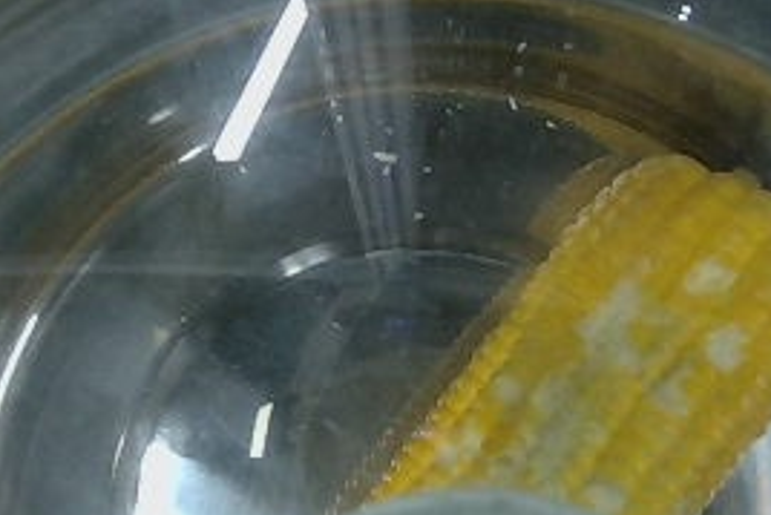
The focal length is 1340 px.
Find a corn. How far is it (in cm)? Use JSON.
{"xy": [674, 315], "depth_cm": 23.0}
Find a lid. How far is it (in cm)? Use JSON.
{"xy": [61, 326], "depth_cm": 25.9}
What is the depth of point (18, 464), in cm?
26.0
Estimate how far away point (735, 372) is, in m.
0.229
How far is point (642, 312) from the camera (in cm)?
23.1
